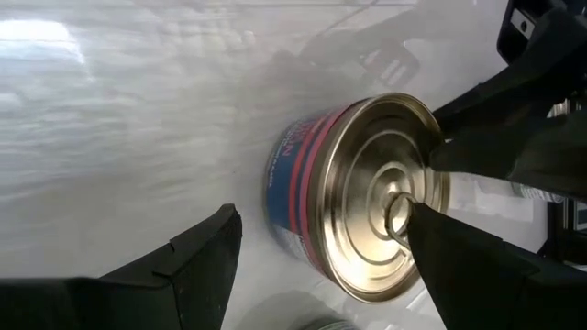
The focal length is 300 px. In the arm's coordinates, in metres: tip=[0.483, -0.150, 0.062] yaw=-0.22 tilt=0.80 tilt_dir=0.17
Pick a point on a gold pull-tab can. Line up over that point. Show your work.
Gold pull-tab can: at (358, 197)
Going straight down, the gripper lands at: (321, 219)
Offset right in the image ≈ 0.017 m
Offset up in the image ≈ 0.007 m
Image right, in the arm's axes = (cos(yaw), sin(yaw)) = (cos(-0.22), sin(-0.22)) = (0.976, -0.218)
Image up, in the arm's axes = (-sin(yaw), cos(yaw)) = (0.218, 0.976)
Move = offset right × image right + offset up × image up = 0.017 × (0.976, -0.218) + 0.007 × (0.218, 0.976) = (0.018, 0.003) m
Goal = tip + move = (0.483, -0.150) + (0.018, 0.003) = (0.501, -0.147) m
Distance to move = √(0.018² + 0.003²) = 0.018 m
Lined up before the move (within 0.02 m)? 0.018 < 0.02, so yes
